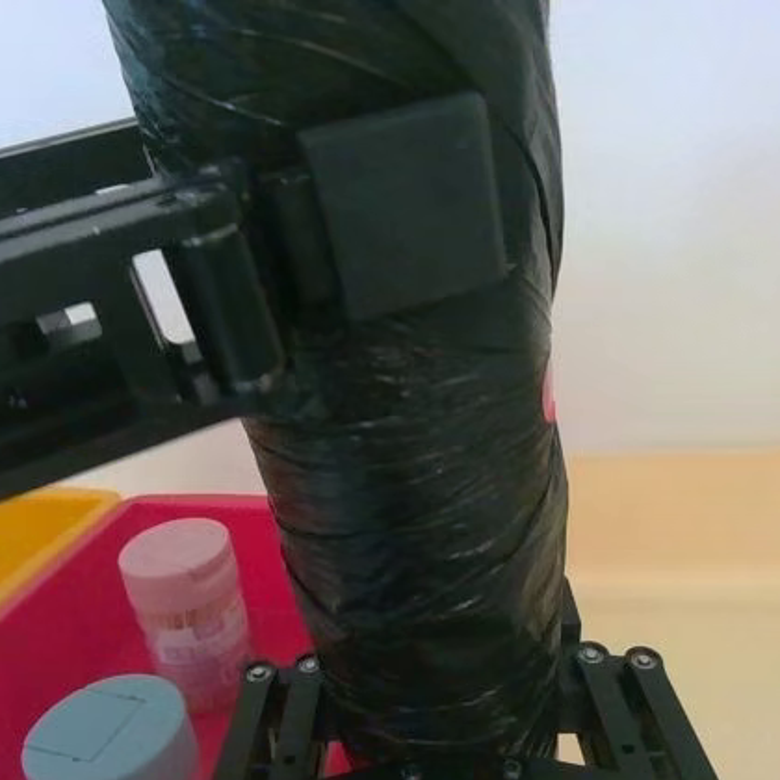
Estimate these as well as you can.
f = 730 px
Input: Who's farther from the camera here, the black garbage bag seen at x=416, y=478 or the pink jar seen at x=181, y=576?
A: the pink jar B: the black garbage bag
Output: A
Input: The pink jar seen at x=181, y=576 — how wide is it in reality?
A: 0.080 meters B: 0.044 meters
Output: B
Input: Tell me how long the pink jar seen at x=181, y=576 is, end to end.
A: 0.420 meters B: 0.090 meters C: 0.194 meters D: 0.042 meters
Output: B
